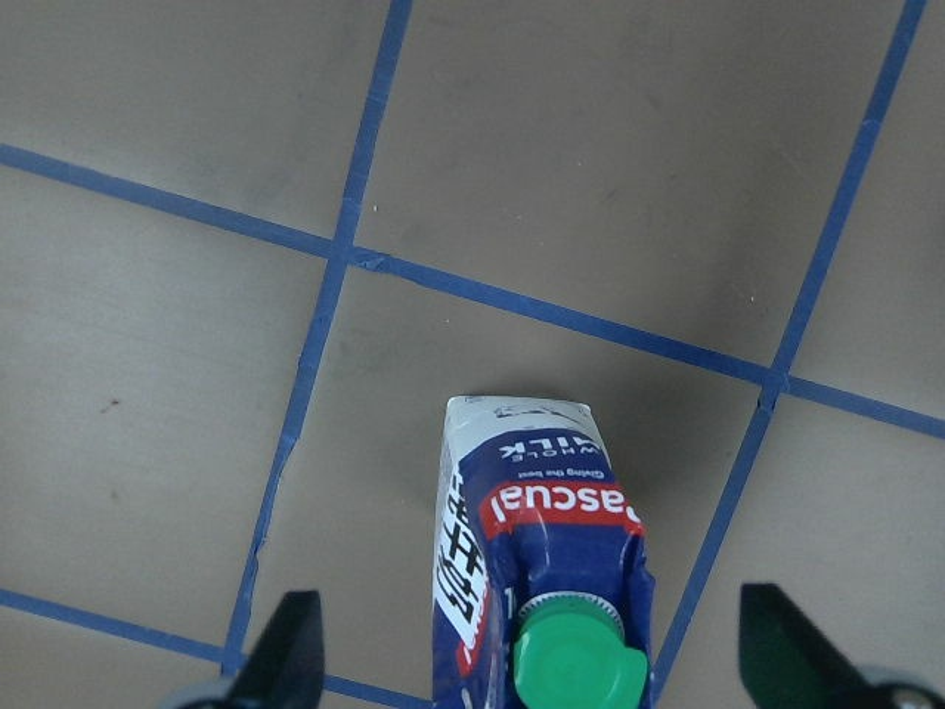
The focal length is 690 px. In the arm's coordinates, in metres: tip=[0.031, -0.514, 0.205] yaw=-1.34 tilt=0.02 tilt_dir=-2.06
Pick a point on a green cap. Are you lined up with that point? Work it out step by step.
Green cap: at (576, 663)
Spot straight below the gripper: (516, 547)
Error right in the picture ≈ 0.014 m
Error up in the picture ≈ -0.025 m
Picture right, in the arm's axes = (cos(yaw), sin(yaw)) = (cos(-1.34), sin(-1.34)) = (0.229, -0.973)
Picture up, in the arm's axes = (-sin(yaw), cos(yaw)) = (0.973, 0.229)
Move = error right × picture right + error up × picture up = 0.014 × (0.229, -0.973) + (-0.025) × (0.973, 0.229) = (-0.021, -0.019) m
Target = tip + move = (0.031, -0.514) + (-0.021, -0.019) = (0.010, -0.533) m
Length of the move = √((-0.021)² + (-0.019)²) = 0.028 m
Lined up (within 0.02 m)? 0.028 ≥ 0.02, so no
